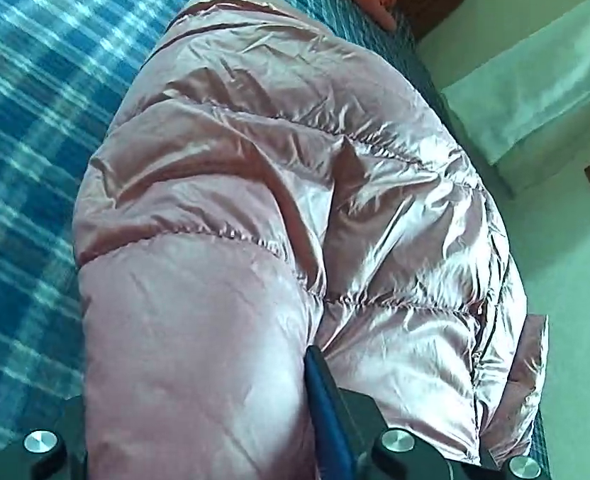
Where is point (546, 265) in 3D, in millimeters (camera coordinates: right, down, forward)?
(554, 50, 843)

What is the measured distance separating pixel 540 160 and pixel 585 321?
353 millimetres

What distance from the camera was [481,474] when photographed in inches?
3.13

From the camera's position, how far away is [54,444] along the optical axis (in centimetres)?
6.9

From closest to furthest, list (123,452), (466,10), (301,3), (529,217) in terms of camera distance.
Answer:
(123,452) → (301,3) → (529,217) → (466,10)

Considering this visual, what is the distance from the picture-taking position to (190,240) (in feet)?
0.35

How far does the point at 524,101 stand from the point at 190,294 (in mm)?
826

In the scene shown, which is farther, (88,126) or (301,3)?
(301,3)

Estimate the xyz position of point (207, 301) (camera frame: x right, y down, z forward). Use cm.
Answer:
(-2.0, 1.4, 9.9)

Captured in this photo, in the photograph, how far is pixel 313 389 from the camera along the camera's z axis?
10.4 centimetres

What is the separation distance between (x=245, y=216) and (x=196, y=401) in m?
0.05

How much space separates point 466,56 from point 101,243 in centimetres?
166.4

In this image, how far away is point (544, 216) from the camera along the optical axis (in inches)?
35.56

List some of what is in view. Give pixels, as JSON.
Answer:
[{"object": "shiny pink padded jacket", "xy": [266, 190]}]

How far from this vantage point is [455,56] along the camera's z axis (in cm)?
147.9

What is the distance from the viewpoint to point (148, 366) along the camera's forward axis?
0.09 metres

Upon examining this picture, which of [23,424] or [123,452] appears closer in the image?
[123,452]

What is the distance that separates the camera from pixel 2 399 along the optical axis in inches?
5.08
